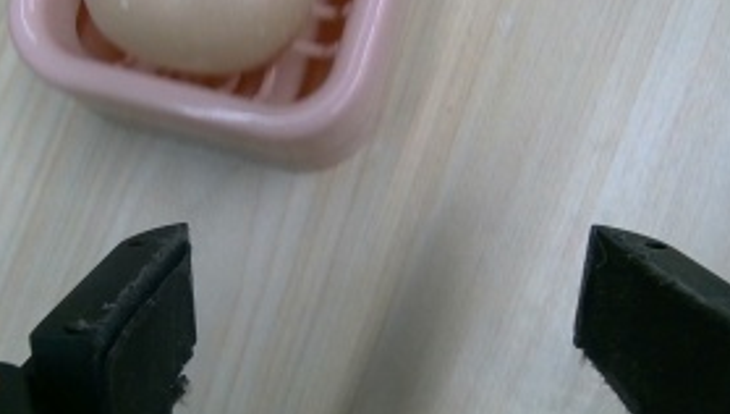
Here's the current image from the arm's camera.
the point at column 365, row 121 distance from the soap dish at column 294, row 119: 2 centimeters.
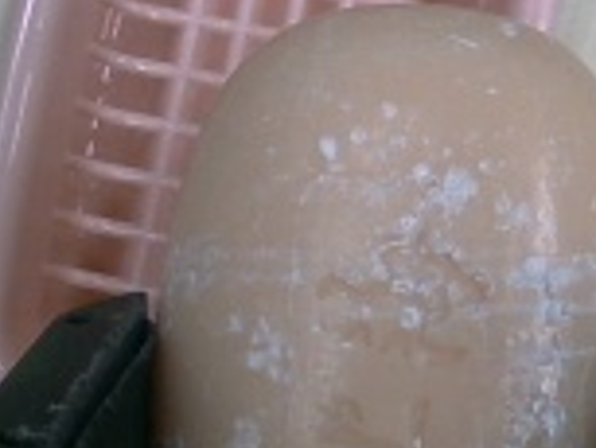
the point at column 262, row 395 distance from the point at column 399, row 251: 2 centimeters.
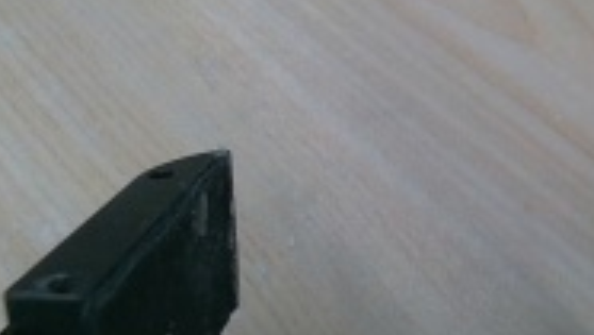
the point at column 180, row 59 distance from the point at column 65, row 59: 2 centimeters.
